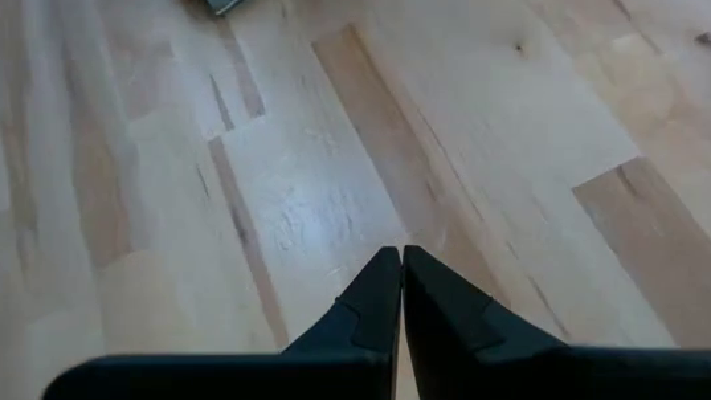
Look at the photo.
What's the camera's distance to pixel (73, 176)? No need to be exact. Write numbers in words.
Twenty-eight centimetres.
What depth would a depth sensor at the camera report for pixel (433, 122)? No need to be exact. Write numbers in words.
Twenty-five centimetres.
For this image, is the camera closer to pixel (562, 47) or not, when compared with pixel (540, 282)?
No.
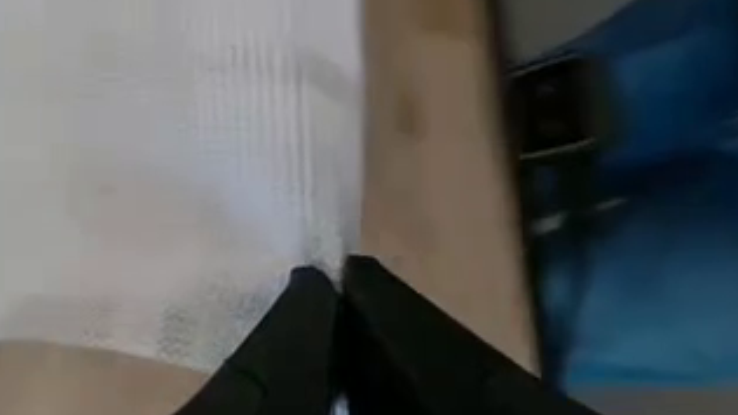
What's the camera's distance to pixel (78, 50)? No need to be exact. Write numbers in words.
Twenty-five centimetres.
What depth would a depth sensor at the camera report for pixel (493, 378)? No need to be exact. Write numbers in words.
Seven centimetres.
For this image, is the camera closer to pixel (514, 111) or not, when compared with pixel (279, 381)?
No.
